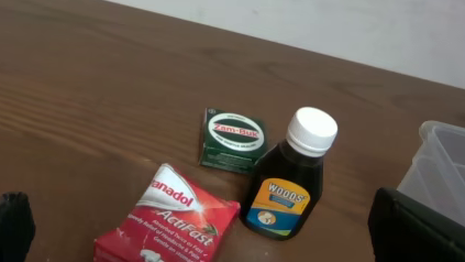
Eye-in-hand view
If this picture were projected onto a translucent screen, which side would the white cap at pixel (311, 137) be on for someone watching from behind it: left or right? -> Left
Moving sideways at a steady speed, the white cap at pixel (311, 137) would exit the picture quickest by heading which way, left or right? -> Right
